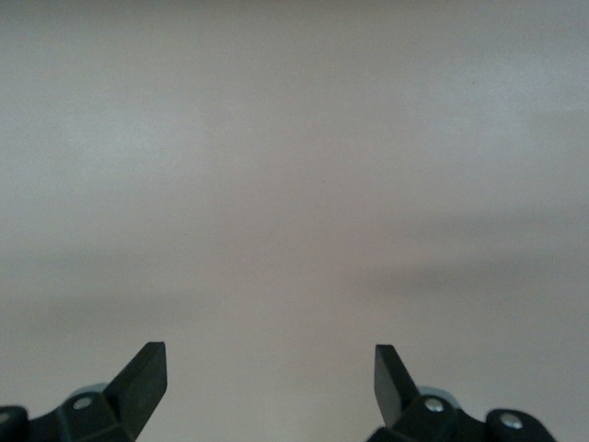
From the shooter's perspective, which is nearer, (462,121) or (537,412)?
(462,121)

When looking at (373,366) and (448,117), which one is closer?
(448,117)

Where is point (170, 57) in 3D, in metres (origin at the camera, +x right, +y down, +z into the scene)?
(-0.174, -0.227, 0.487)

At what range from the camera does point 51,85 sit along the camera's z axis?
0.496m

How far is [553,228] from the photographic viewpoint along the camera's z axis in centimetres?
50.9

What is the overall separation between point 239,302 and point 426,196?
316mm

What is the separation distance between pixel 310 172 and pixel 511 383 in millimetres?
447

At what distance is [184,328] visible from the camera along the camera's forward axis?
54.8cm

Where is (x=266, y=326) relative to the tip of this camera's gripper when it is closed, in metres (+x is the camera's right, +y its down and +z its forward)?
(-0.036, 0.099, 0.380)

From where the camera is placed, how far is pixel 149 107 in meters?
0.498

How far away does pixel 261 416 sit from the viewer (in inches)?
22.35

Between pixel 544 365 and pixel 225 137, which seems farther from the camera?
pixel 544 365

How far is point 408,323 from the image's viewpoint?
0.536 m

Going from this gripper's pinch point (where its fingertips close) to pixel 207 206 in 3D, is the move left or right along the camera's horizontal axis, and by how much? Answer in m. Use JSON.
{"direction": "left", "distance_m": 0.119}

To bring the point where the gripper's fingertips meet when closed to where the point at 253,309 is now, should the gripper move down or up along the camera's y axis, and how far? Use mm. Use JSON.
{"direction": "down", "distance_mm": 73}

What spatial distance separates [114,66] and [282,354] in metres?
0.483

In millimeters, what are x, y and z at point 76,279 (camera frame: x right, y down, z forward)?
(-336, 87, 540)

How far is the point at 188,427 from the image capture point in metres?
0.575

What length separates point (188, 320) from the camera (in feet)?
1.792

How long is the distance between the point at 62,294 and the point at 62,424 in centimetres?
54.1

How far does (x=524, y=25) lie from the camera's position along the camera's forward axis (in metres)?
0.470

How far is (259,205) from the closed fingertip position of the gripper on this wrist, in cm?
36.5

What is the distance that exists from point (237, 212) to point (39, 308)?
13.77 inches

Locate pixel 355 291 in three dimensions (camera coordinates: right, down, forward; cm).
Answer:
(8.8, 10.3, 53.1)

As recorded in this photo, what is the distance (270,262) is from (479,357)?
352 millimetres
